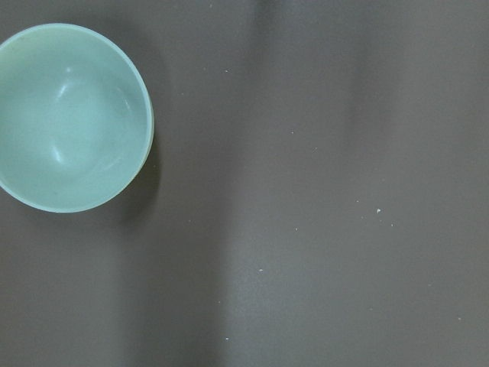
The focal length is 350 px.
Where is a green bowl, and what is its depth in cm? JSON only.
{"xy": [77, 122], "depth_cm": 30.7}
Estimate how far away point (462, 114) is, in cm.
29.3
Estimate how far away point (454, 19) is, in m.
0.29
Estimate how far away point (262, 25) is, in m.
0.29
